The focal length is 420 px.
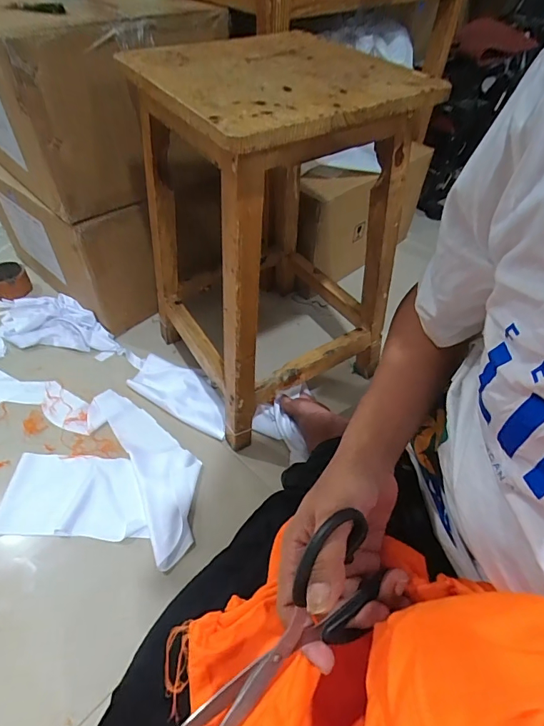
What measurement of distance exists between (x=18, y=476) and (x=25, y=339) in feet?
0.971

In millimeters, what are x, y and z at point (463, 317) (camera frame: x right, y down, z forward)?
(174, -41, 383)

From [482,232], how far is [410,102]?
0.813ft

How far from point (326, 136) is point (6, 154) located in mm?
589

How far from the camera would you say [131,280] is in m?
0.827

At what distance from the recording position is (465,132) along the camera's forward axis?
3.840 ft

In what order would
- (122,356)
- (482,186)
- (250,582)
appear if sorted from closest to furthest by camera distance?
1. (482,186)
2. (250,582)
3. (122,356)

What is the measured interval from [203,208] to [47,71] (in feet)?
1.150

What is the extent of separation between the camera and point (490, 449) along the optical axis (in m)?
0.313

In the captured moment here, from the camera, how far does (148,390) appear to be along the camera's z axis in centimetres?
79.3

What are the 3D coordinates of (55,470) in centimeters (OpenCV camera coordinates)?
(-34.8, 17.3, 68.0)

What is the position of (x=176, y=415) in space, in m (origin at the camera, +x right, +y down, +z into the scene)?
(-0.171, 0.094, 0.758)

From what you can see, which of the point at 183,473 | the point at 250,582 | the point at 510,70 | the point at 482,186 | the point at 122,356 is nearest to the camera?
the point at 482,186

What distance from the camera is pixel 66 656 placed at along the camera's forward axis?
52.9cm

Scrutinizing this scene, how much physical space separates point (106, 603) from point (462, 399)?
52.2 cm

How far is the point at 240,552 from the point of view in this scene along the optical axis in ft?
1.705

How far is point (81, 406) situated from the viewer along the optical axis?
0.761 m

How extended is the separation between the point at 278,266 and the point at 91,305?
0.397m

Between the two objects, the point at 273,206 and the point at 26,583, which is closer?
the point at 26,583

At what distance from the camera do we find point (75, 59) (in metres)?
0.490

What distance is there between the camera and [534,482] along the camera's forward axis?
0.911ft

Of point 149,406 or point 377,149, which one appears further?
point 149,406

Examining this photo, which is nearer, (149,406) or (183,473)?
(183,473)
